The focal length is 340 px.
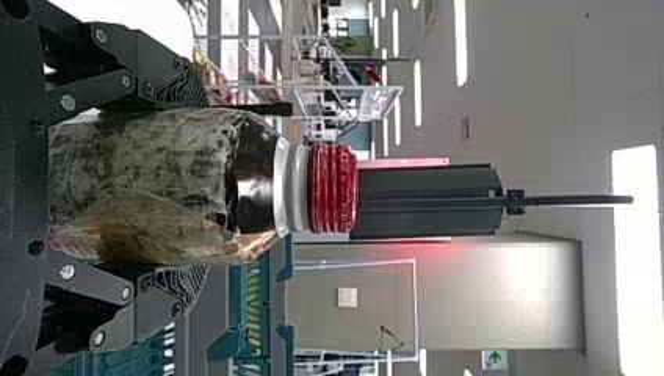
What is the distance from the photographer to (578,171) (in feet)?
7.56

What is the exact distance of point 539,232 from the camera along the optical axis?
2679mm

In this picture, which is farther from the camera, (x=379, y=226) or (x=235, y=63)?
(x=235, y=63)

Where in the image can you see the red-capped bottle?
(157, 184)

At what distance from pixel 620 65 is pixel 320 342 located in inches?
100.40

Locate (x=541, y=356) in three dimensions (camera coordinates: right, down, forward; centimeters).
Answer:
(162.9, 132.5, 261.9)

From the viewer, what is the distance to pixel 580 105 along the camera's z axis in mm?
2331

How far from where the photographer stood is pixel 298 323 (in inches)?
89.57

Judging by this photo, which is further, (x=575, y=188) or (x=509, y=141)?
(x=509, y=141)

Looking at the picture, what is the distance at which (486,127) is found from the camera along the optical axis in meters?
3.66

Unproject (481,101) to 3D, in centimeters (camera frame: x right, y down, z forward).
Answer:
(168.5, -96.6, 381.0)

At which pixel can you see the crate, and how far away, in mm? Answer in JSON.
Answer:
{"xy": [282, 312], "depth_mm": 584}

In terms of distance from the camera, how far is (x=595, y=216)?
2.13 m

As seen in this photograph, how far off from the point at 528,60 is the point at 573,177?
1.24 meters

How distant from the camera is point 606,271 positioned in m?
2.03

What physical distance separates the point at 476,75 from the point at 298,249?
121.25 inches

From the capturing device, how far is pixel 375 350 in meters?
2.23

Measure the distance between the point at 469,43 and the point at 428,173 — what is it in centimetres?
333.0

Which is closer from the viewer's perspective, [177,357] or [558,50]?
[177,357]
